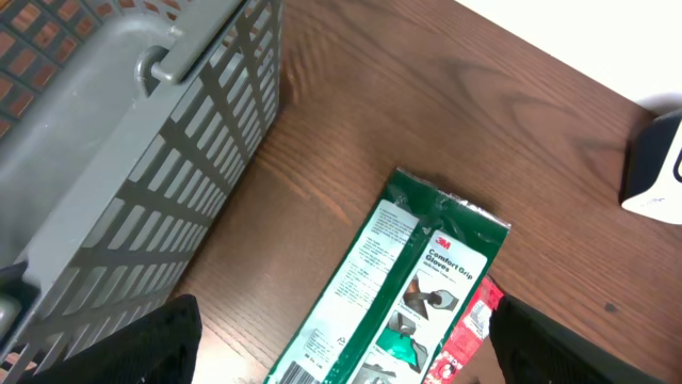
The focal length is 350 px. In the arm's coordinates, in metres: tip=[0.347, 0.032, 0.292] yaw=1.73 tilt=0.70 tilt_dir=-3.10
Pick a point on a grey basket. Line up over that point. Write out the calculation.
Grey basket: pixel (112, 69)
Spot straight below the gripper: (313, 286)
Error right in the picture ≈ -0.245 m
Error up in the picture ≈ 0.245 m
Picture right, in the arm's axes = (cos(yaw), sin(yaw)) = (cos(1.73), sin(1.73)) = (-0.159, 0.987)
Picture up, in the arm's axes = (-sin(yaw), cos(yaw)) = (-0.987, -0.159)
Move = error right * picture right + error up * picture up = -0.245 * (-0.159, 0.987) + 0.245 * (-0.987, -0.159) = (-0.203, -0.281) m
Goal = tip + move = (0.347, 0.032) + (-0.203, -0.281) = (0.144, -0.249) m
Distance to move = sqrt((-0.203)^2 + (-0.281)^2) = 0.347 m
Lined up before the move (within 0.02 m)? 0.347 >= 0.02, so no
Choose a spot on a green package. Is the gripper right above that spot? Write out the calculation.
Green package: pixel (370, 337)
Spot straight below the gripper: (313, 286)
Error right in the picture ≈ 0.058 m
Error up in the picture ≈ -0.050 m
Picture right, in the arm's axes = (cos(yaw), sin(yaw)) = (cos(1.73), sin(1.73)) = (-0.159, 0.987)
Picture up, in the arm's axes = (-sin(yaw), cos(yaw)) = (-0.987, -0.159)
Move = error right * picture right + error up * picture up = 0.058 * (-0.159, 0.987) + (-0.050) * (-0.987, -0.159) = (0.040, 0.065) m
Goal = tip + move = (0.347, 0.032) + (0.040, 0.065) = (0.387, 0.097) m
Distance to move = sqrt(0.040^2 + 0.065^2) = 0.076 m
Lined up (within 0.02 m)? 0.076 >= 0.02, so no
